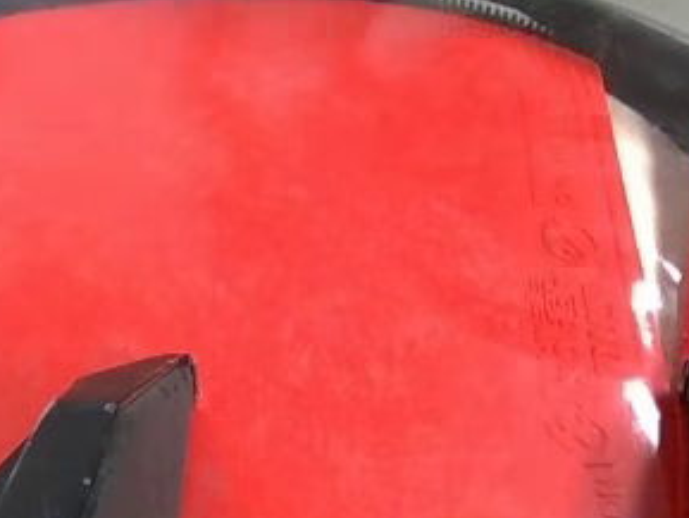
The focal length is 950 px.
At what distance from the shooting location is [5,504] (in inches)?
2.68

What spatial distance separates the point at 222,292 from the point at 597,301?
47 millimetres

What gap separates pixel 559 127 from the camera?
135mm

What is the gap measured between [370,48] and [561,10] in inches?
1.24

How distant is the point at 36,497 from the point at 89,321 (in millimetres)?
51

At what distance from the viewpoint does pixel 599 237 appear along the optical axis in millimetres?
122

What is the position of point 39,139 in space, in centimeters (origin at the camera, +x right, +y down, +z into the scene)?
(-4.5, -1.7, 13.8)

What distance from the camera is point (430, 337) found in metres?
0.11

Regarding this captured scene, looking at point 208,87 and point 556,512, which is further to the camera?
point 208,87

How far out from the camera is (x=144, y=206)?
0.424ft

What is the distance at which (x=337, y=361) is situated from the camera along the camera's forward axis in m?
0.11

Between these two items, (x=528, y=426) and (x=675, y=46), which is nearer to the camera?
(x=528, y=426)

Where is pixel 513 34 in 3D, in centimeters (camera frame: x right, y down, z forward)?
(2.7, -3.5, 15.0)

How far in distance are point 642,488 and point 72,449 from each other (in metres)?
0.06

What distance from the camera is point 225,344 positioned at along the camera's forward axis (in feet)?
0.38

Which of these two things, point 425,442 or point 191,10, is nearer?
point 425,442

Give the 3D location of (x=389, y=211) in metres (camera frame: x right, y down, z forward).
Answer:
(0.006, -0.006, 0.127)

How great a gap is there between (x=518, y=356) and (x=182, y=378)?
1.56 inches

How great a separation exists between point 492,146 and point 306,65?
0.109ft

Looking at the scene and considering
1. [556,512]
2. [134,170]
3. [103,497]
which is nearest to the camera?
[103,497]

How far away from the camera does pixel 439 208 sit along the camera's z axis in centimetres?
12.7

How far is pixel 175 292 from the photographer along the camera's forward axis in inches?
4.72

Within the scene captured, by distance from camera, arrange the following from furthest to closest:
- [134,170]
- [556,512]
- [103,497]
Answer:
[134,170] → [556,512] → [103,497]
